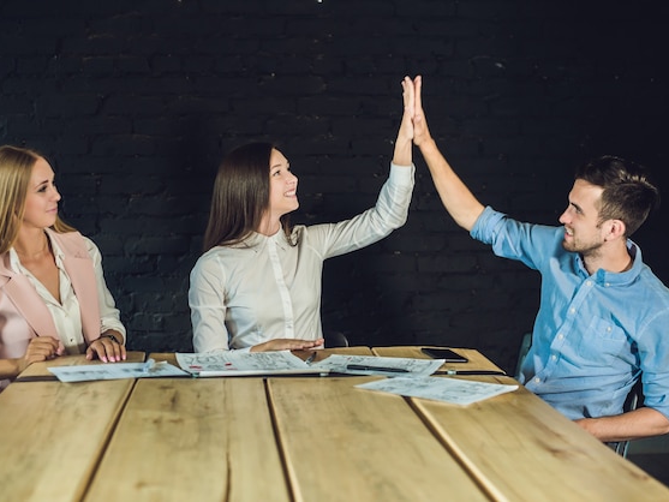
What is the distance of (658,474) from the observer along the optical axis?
12.6 ft

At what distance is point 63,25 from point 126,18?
0.27 m

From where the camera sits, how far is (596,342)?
8.68 feet

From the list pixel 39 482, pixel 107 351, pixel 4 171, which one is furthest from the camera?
pixel 4 171

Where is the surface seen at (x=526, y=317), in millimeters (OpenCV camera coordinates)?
(888, 308, 3976)

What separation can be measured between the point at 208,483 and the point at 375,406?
583 mm

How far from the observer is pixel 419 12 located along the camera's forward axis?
3.79 metres

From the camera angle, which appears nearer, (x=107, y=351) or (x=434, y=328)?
(x=107, y=351)

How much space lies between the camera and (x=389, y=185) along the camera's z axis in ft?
10.7

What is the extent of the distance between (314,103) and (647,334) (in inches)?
71.8

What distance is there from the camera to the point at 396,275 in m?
3.89

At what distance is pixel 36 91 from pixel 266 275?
52.4 inches

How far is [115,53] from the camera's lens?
12.0 ft

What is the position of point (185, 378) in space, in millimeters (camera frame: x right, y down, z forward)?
(-388, 333, 2234)

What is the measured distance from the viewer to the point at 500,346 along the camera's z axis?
13.0ft

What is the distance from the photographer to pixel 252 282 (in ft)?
10.5

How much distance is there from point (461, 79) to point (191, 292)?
5.17 feet

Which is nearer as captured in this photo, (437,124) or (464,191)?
(464,191)

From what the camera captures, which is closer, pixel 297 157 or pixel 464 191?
pixel 464 191

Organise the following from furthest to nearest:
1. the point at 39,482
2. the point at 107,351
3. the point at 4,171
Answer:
the point at 4,171 > the point at 107,351 > the point at 39,482

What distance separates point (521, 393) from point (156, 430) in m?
0.88

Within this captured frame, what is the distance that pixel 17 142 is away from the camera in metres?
3.64

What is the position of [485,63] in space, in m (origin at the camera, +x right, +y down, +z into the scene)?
(0.68, -0.84, 3.85)
